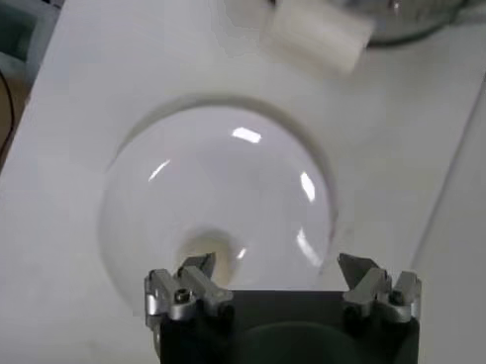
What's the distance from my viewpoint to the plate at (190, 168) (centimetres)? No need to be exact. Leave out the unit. 45
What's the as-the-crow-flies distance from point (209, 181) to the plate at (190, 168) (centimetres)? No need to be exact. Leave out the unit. 3
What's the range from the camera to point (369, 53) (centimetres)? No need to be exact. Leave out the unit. 47
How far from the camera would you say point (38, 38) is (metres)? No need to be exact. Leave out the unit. 0.91
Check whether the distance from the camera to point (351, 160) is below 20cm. no
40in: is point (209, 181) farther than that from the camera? no
